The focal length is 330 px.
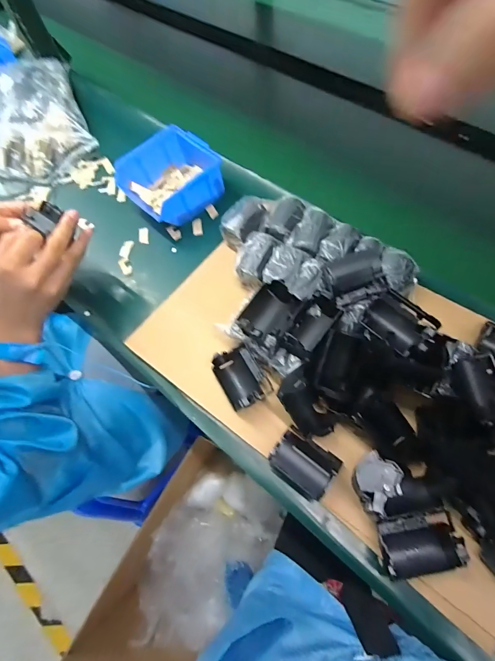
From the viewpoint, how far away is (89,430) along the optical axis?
573 millimetres

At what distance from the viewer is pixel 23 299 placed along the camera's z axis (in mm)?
409

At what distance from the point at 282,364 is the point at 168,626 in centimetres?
83.8

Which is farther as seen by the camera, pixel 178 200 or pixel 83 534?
pixel 83 534

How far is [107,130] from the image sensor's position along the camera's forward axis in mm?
657

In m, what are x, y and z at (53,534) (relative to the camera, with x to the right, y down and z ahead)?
(-0.595, 0.639, 1.039)

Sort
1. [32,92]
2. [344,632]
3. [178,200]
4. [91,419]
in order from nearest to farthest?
[344,632], [178,200], [91,419], [32,92]

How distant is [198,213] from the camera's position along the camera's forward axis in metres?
0.545

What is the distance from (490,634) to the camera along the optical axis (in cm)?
26.2

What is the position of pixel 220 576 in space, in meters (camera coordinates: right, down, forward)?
(-0.066, 0.644, 0.825)

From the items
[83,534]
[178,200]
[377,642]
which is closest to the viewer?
[377,642]

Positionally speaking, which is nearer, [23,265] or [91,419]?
[23,265]

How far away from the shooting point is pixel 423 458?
32.8cm

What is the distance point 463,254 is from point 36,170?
76.9 cm

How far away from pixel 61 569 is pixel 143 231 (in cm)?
106.1

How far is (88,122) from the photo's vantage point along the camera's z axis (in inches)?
25.91

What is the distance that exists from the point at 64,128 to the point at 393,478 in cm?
76.1

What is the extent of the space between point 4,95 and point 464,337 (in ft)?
2.777

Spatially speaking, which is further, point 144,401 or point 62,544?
point 62,544

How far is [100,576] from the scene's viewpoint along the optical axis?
961 millimetres

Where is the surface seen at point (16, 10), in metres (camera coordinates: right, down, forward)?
(-0.411, -0.576, 0.664)

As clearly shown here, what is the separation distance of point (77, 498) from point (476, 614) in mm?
638

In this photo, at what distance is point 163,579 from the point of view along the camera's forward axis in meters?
0.830
